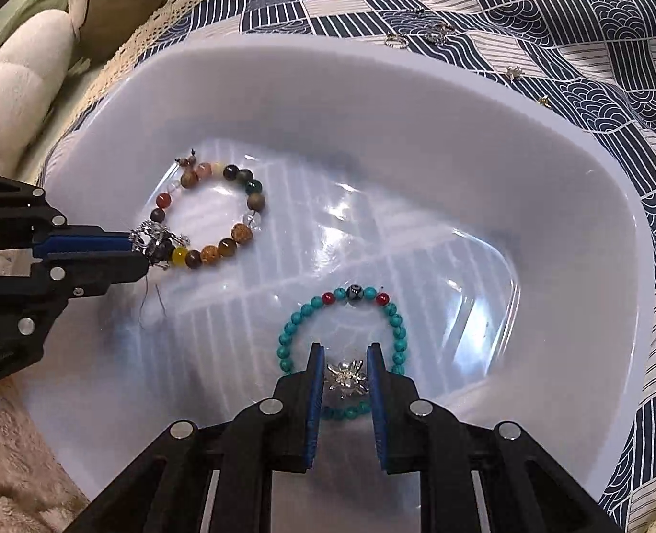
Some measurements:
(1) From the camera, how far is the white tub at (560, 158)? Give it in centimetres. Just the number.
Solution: 8.4
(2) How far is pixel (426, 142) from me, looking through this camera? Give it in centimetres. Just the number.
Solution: 11.7
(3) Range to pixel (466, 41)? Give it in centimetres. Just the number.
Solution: 20.7
